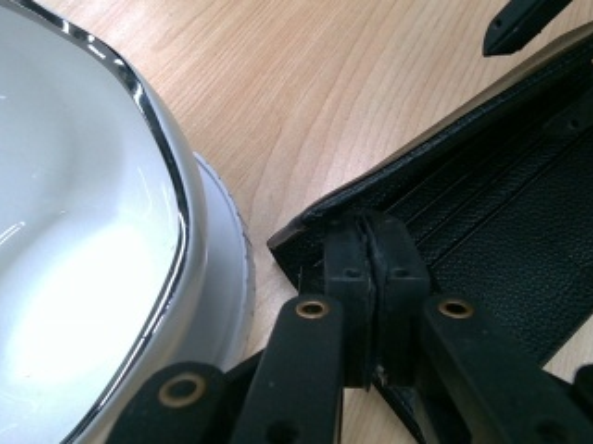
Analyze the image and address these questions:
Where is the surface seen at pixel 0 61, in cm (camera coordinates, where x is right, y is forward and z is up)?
(-9.0, 12.8, 4.9)

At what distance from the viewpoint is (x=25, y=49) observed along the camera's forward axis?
4.90 inches

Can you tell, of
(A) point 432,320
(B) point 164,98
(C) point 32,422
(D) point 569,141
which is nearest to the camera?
(A) point 432,320

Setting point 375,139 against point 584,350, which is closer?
point 584,350

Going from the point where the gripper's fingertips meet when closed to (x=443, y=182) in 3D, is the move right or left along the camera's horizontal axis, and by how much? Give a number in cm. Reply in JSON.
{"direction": "right", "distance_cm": 5.0}

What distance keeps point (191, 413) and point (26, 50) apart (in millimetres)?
124

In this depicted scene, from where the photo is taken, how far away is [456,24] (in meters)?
0.229

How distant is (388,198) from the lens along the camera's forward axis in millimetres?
177

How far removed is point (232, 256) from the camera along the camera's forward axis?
164 mm

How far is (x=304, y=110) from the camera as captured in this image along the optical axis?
0.686 ft

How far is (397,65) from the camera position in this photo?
8.60 inches

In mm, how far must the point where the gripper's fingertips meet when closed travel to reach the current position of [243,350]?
74

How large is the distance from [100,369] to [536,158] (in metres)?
0.200

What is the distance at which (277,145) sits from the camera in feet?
0.660

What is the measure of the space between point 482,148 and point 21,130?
189 mm

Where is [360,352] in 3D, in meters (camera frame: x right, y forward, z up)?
(0.013, 0.078, -0.025)

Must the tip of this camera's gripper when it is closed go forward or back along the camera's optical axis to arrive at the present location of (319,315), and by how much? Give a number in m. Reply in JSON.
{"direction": "back", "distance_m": 0.042}

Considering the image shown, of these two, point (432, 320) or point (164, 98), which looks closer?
point (432, 320)

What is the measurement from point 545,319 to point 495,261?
0.028 metres

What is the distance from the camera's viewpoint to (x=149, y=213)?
16.3cm

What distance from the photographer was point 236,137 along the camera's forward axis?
20.4 centimetres

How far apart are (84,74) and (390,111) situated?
0.139 m

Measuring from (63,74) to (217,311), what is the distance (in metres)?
0.097

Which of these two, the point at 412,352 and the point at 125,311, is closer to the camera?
the point at 412,352

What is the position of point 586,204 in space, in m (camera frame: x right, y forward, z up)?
(0.127, 0.168, 0.008)

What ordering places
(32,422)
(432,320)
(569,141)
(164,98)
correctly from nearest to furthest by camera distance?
(432,320) < (32,422) < (569,141) < (164,98)

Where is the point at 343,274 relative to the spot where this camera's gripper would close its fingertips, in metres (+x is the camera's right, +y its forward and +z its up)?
(-0.007, -0.033, -0.003)
